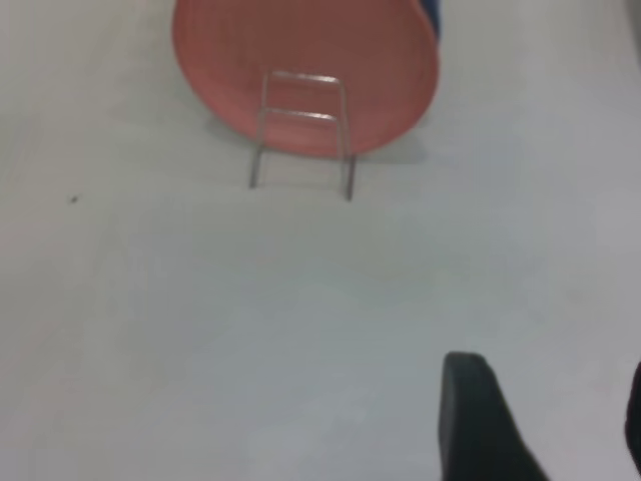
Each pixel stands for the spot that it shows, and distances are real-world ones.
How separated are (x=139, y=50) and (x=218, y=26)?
0.153 m

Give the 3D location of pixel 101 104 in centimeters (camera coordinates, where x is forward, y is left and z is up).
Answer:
(56.8, 19.7, 13.0)

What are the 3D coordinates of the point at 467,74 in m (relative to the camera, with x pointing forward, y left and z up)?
(0.591, -0.147, 0.165)

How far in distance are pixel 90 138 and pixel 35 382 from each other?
0.220m

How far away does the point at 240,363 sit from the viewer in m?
0.455

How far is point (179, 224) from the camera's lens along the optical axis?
0.510 meters

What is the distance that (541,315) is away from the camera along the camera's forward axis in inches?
18.73

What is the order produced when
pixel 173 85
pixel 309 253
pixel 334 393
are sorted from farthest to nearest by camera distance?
pixel 173 85
pixel 309 253
pixel 334 393

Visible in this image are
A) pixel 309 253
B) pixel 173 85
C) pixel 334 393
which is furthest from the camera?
pixel 173 85

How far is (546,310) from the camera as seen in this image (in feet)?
1.568

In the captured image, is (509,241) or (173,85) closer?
(509,241)

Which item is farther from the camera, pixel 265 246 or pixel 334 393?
pixel 265 246

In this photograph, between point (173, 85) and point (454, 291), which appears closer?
point (454, 291)

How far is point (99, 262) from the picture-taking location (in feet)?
1.617

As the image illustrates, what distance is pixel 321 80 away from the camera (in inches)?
19.87

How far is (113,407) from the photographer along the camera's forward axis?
44.0 centimetres

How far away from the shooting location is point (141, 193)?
1.716 feet

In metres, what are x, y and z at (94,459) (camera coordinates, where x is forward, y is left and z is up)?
(0.424, 0.152, -0.148)

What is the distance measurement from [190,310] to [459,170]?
0.853 ft

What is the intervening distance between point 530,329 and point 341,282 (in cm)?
14.9

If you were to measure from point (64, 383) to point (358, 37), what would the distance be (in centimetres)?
34.3

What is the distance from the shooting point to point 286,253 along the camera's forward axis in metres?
0.498

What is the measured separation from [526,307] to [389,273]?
0.109 meters
